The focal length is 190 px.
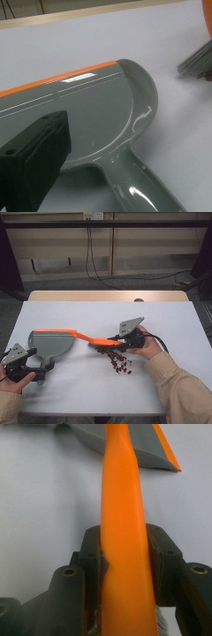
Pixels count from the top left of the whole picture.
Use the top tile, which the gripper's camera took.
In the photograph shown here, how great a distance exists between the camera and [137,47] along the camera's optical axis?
12.21 inches

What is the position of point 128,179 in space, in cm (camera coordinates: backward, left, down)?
(-12.5, -1.5, 4.8)

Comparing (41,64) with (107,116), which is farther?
(41,64)

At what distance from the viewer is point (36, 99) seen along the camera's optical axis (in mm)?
221

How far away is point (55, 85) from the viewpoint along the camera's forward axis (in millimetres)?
236

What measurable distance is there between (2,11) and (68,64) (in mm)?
1190

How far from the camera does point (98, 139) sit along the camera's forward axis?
0.600 ft

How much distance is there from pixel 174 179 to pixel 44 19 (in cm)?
41.3

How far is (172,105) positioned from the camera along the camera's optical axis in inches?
8.44

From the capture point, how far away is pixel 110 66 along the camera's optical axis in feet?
0.85

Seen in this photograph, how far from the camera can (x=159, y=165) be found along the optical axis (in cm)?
16.3

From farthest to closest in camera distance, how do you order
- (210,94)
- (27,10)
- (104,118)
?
(27,10)
(210,94)
(104,118)

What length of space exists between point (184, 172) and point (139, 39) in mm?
246

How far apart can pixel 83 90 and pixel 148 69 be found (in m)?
0.10

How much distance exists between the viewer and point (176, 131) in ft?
0.62

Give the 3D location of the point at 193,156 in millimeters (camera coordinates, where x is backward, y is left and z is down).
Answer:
(-166, -80, 47)

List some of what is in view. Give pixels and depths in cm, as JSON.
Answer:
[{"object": "bristles", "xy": [208, 56], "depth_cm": 23.5}]

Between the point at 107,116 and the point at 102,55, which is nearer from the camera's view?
the point at 107,116
